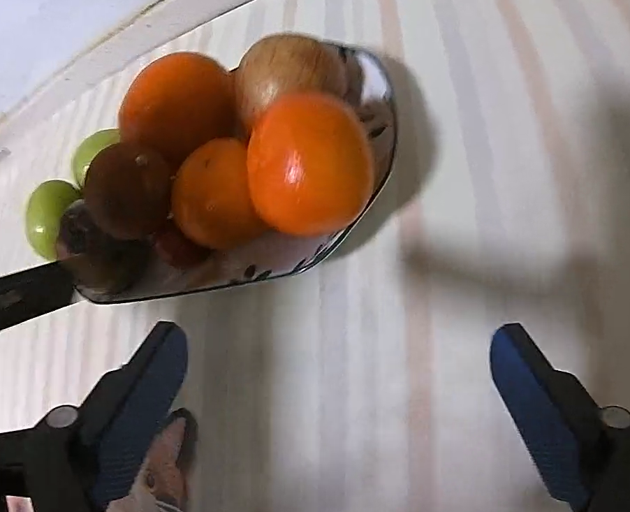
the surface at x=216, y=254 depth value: 257 mm.
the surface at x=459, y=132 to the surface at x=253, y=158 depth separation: 34 mm.
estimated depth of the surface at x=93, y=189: 216 mm.
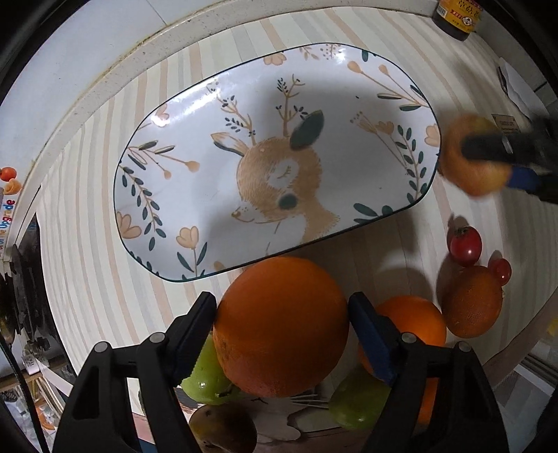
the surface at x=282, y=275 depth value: 102 mm.
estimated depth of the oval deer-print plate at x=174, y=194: 163 mm.
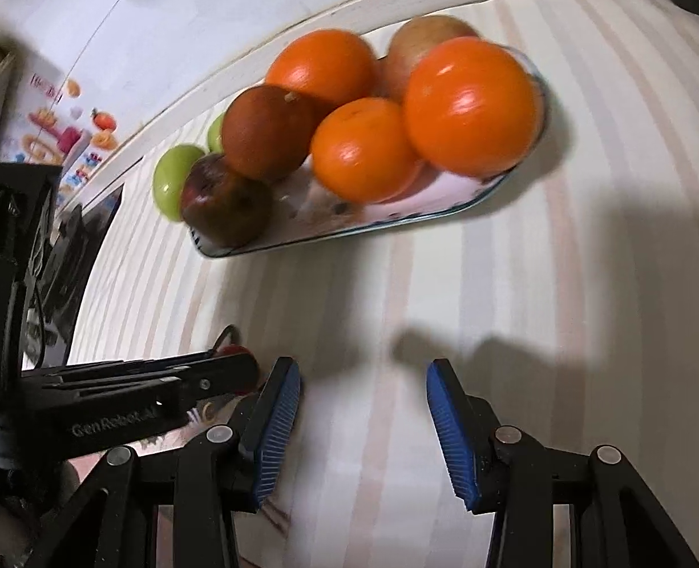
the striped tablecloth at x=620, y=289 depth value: 123 mm.
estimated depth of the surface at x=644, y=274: 118 mm.
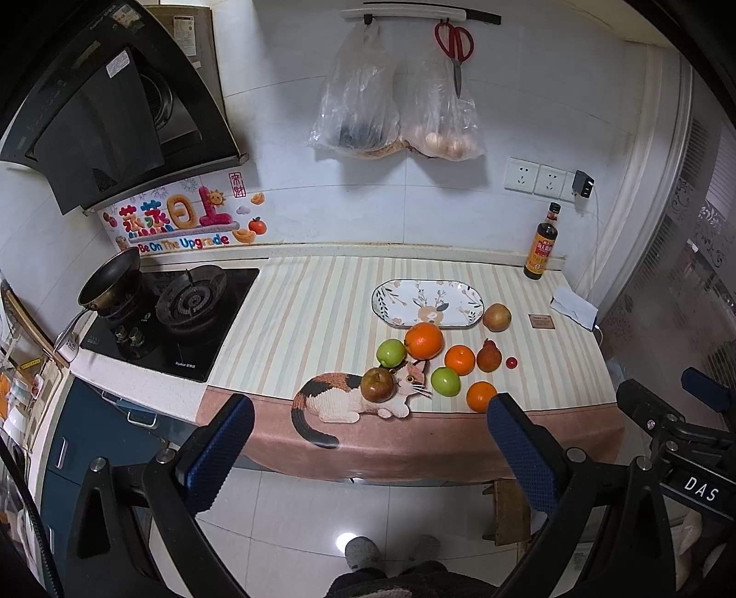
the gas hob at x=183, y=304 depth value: 712 mm.
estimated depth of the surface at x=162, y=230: 811 mm.
